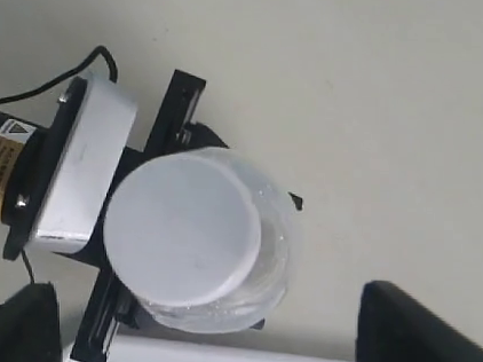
Input: The distance from the gripper fingertips to the cap at (182, 231) is what?
(a) 60 millimeters
(b) 28 millimeters
Output: (b) 28 millimeters
